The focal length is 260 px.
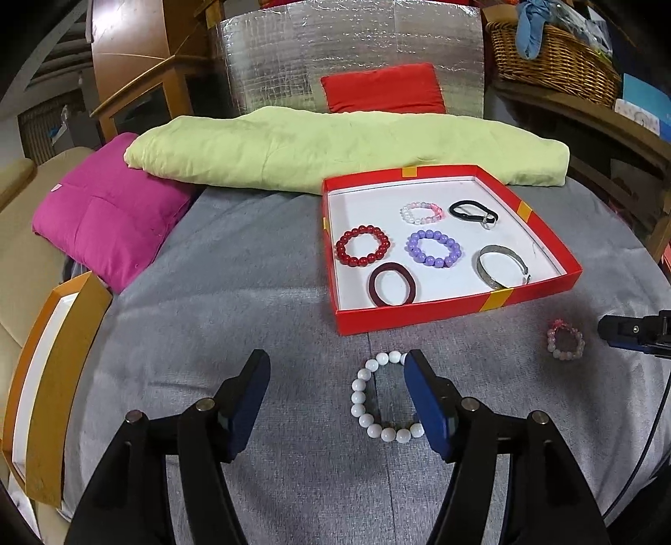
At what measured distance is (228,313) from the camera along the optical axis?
0.242 meters

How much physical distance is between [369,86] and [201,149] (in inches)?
26.12

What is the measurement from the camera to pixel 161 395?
17.9cm

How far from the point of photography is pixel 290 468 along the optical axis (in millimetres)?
137

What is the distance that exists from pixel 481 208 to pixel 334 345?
0.812 feet

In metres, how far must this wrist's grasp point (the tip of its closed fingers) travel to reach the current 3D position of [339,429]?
0.064

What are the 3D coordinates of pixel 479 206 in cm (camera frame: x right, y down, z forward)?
(18.3, -10.2, 27.8)

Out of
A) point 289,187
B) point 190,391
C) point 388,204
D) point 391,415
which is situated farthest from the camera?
point 289,187

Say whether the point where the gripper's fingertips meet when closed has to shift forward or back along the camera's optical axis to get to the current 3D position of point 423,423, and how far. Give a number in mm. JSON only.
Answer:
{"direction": "back", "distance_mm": 46}

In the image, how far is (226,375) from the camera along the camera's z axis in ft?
0.629

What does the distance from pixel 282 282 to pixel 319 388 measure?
124mm

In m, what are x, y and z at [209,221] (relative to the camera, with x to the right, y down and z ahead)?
(-0.206, -0.108, 0.380)

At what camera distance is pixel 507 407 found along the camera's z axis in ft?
0.457

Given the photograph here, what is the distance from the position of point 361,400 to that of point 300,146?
36.6 centimetres

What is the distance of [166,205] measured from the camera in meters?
0.377

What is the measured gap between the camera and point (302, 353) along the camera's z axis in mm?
201

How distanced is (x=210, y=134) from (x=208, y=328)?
1.052 ft

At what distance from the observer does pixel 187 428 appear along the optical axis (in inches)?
2.38

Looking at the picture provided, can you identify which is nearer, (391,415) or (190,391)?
(391,415)

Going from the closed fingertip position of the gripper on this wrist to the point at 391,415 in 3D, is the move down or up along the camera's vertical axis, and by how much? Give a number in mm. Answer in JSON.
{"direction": "down", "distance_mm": 51}

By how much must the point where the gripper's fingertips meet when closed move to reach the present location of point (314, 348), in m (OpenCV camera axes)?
(-0.016, 0.014, 0.073)

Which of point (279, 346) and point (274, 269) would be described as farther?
point (274, 269)

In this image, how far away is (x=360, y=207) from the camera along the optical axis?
0.345 m

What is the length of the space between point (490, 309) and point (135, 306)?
0.416 m

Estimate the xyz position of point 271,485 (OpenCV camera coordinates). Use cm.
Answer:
(-4.2, 13.0, 12.8)

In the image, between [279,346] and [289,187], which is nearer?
[279,346]

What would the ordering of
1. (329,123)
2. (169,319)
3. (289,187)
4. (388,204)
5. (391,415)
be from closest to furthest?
(391,415) → (169,319) → (388,204) → (289,187) → (329,123)
